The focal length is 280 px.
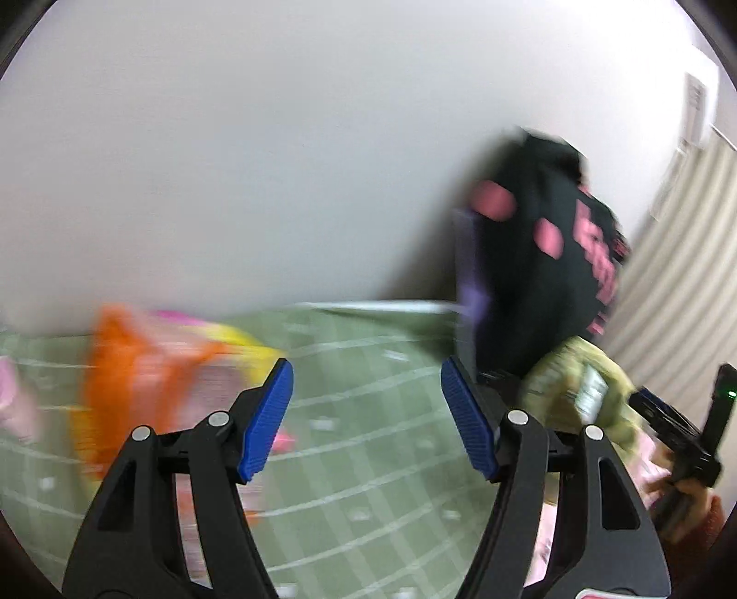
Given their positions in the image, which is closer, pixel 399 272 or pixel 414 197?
pixel 414 197

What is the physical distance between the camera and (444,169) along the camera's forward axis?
0.250m

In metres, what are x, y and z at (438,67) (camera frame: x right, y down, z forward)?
(0.059, -0.184, 0.167)

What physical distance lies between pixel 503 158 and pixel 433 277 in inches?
7.09

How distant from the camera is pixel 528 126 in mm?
245

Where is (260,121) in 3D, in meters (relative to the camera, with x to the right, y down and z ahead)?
(-0.070, -0.116, 0.154)

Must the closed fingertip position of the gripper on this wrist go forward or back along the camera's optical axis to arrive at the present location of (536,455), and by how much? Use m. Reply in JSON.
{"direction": "back", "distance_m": 0.075}

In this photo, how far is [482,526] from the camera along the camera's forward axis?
21.7cm

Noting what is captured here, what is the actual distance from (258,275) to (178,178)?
117 mm

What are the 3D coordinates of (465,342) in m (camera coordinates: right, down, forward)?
(0.110, 0.051, 0.298)

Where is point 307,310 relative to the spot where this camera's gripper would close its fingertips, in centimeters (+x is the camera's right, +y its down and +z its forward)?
(-5.3, -2.1, 13.1)

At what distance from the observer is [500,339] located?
28.9 cm

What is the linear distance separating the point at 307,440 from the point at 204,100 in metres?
0.287

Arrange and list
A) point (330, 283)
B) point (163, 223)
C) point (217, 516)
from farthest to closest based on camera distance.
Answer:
point (330, 283), point (163, 223), point (217, 516)

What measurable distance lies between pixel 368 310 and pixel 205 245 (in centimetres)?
16.4

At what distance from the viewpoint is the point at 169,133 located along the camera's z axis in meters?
0.127

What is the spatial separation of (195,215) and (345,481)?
0.260m

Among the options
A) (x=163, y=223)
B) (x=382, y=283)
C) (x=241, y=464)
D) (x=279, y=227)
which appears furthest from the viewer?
(x=382, y=283)

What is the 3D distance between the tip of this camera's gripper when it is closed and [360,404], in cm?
14.3

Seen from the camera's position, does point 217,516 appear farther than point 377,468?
No

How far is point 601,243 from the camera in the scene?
0.346 m

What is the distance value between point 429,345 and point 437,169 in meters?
0.204

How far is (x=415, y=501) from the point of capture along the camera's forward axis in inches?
8.94

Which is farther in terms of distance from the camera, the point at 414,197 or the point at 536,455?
the point at 414,197

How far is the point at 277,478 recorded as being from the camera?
19.8 cm

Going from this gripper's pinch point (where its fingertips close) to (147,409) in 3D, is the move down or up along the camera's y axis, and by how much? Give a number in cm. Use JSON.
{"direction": "down", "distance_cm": 3.9}

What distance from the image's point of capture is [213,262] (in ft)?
0.703
